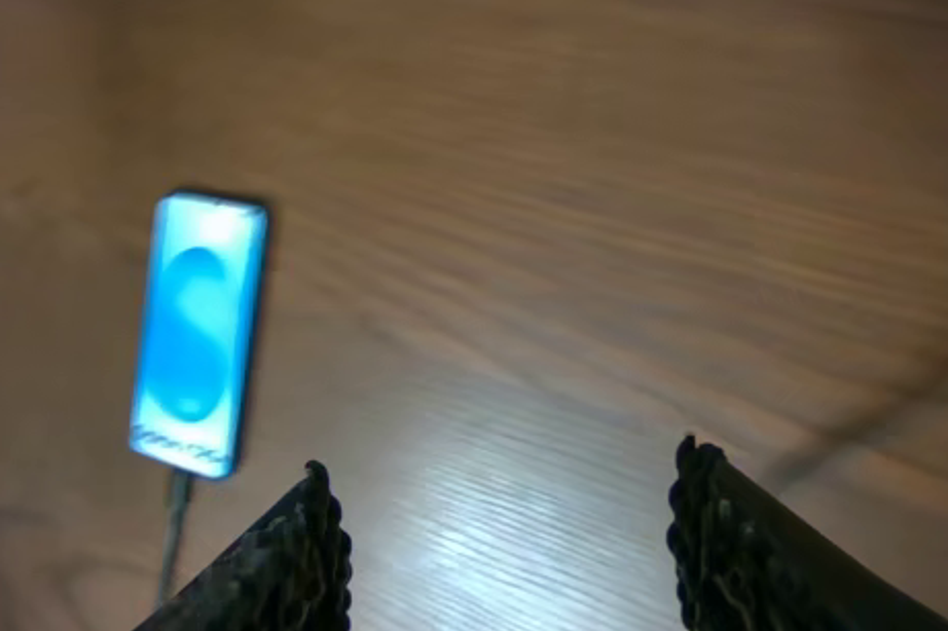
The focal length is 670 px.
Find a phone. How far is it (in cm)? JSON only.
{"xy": [210, 227], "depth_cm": 37.6}
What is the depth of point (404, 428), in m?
0.349
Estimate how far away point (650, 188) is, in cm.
30.7
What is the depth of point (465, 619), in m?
0.338
